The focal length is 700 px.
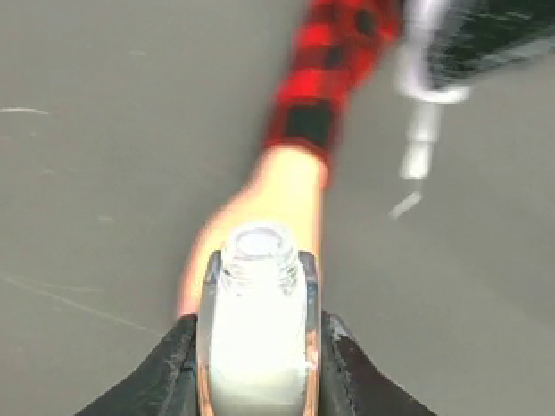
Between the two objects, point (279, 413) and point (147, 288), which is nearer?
point (279, 413)

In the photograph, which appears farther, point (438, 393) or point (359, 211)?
point (359, 211)

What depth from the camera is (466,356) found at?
484 millimetres

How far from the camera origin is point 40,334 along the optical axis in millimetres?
450

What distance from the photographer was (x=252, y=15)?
27.05 inches

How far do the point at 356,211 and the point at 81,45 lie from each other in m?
0.292

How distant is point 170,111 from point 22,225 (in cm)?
16.2

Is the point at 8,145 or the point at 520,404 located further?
the point at 8,145

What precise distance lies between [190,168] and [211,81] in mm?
105

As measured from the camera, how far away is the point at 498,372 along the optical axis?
47.9 centimetres

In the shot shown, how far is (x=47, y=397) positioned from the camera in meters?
0.425

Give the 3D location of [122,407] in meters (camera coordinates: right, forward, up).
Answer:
(-0.021, 0.093, -0.027)

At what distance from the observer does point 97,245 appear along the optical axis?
50.0cm

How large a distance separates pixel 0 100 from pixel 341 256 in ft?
1.011

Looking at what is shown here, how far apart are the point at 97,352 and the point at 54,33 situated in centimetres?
32.6

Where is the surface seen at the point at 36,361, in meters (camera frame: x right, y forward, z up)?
(-0.155, 0.438, -0.099)

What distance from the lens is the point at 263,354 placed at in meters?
0.109

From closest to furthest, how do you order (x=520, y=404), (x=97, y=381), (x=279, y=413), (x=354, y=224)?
(x=279, y=413) → (x=97, y=381) → (x=520, y=404) → (x=354, y=224)

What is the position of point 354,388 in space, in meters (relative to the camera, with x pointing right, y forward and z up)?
(0.011, 0.102, -0.027)

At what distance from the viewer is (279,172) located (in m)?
0.510

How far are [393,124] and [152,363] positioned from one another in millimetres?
525

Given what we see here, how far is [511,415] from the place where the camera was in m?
0.461

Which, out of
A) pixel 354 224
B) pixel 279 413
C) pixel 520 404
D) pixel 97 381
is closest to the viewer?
pixel 279 413
